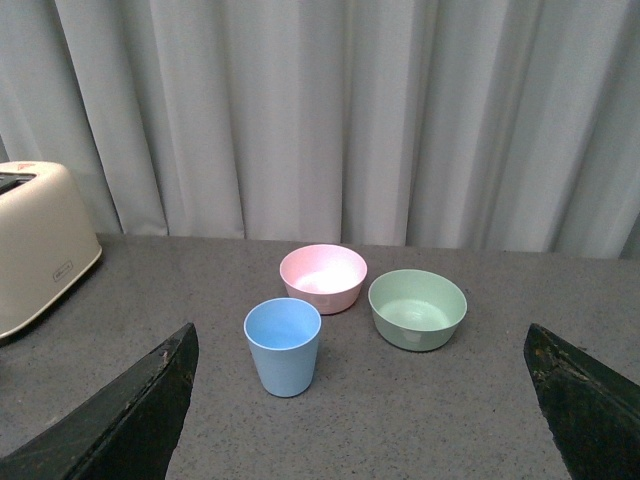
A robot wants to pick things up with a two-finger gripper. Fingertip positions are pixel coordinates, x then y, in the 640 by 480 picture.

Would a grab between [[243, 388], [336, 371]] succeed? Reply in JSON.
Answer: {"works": false, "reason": "slips"}

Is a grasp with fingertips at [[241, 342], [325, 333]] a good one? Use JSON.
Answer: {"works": true}

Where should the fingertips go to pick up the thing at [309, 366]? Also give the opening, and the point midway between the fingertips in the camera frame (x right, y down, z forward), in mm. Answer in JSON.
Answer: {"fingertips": [[241, 347], [327, 339]], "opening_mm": 90, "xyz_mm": [-38, 103, 417]}

